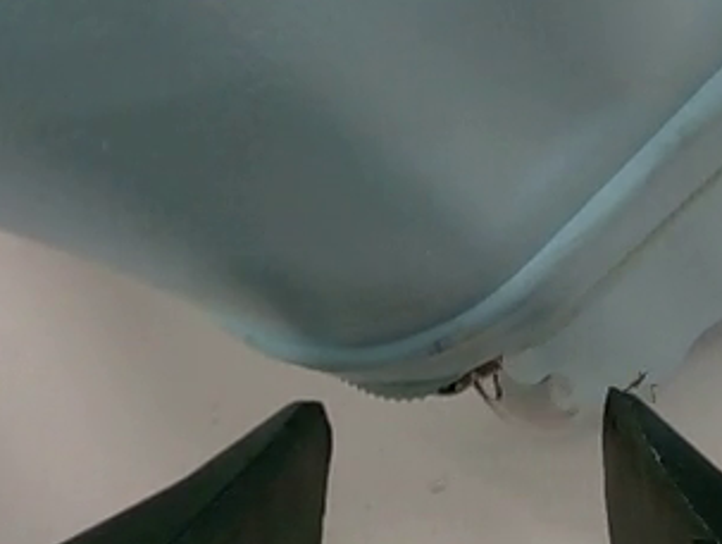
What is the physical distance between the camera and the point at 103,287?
0.360 meters

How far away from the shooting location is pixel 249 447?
0.404 feet

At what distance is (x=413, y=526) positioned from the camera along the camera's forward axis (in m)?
0.269

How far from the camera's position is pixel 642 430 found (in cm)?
11.9

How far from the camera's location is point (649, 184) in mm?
133

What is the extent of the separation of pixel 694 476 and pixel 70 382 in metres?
0.289

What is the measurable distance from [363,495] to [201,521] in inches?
7.42

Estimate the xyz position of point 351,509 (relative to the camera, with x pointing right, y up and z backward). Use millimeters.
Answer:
(-2, -70, -280)

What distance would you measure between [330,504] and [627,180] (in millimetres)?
180

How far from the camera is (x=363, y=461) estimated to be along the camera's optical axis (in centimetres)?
28.4

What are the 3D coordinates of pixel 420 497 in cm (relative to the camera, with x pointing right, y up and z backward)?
(1.7, -6.5, -27.0)

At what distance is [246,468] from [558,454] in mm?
158

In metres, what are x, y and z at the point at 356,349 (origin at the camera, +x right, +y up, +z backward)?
(0.000, -0.011, -0.135)

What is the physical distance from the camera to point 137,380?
0.338 m

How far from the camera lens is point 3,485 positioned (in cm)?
35.4

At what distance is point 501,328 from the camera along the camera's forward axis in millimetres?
137
